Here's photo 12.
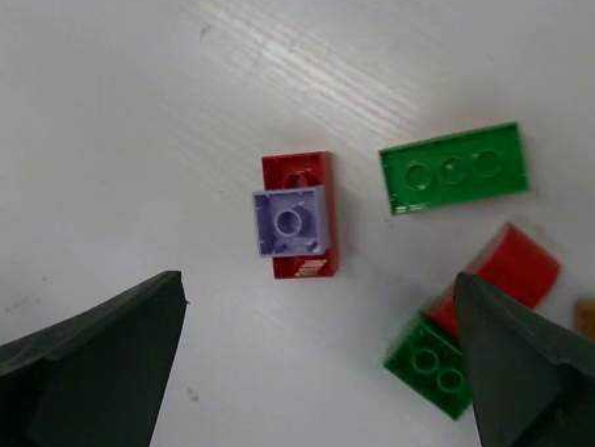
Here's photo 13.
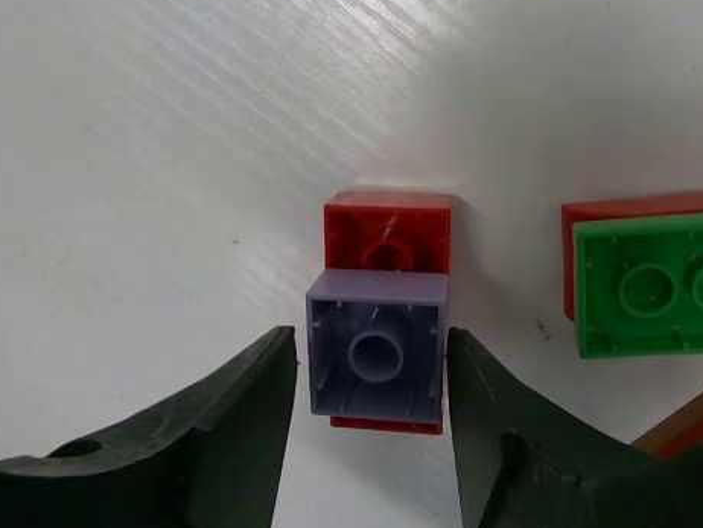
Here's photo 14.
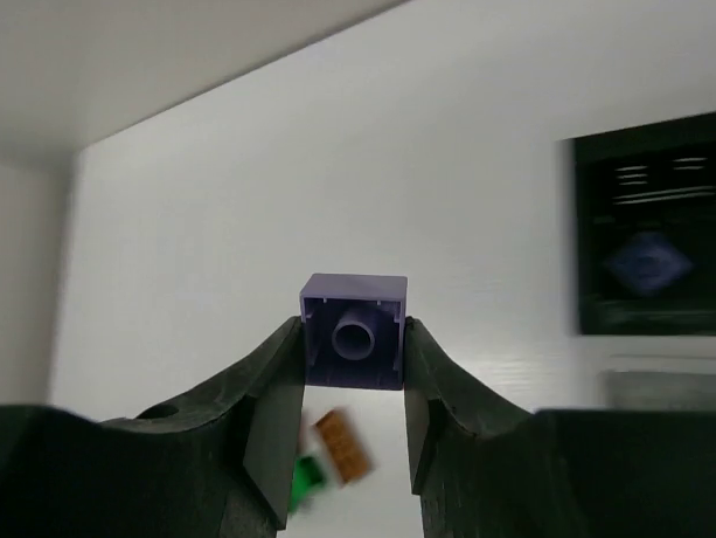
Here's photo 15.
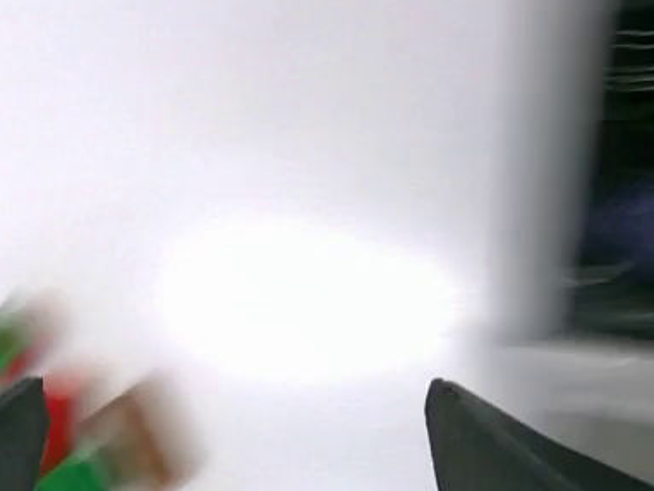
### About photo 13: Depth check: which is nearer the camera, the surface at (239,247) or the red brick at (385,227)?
Between the surface at (239,247) and the red brick at (385,227), the one that comes first in depth is the red brick at (385,227).

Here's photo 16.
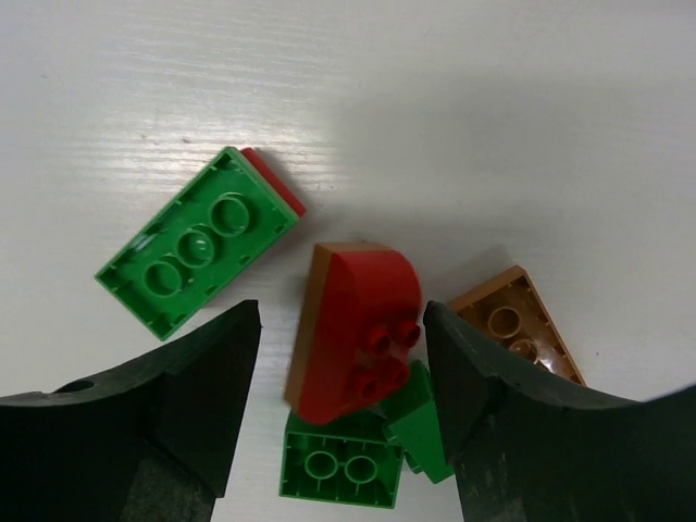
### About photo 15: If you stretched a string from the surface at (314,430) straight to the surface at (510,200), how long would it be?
Measured in 3D, the distance from the surface at (314,430) to the surface at (510,200) is 0.153 metres.

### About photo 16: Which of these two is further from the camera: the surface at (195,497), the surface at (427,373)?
Looking at the surface at (195,497) and the surface at (427,373), the one further back is the surface at (427,373).

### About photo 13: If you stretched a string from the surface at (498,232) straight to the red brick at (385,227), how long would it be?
The Euclidean distance from the surface at (498,232) to the red brick at (385,227) measures 0.036 metres.

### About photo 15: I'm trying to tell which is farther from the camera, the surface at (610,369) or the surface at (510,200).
Out of the surface at (610,369) and the surface at (510,200), the one further from the camera is the surface at (510,200).

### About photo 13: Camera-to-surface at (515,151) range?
The estimated depth of the surface at (515,151) from the camera is 0.157 metres.

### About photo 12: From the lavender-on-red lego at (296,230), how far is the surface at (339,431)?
The Euclidean distance from the lavender-on-red lego at (296,230) to the surface at (339,431) measures 0.131 metres.

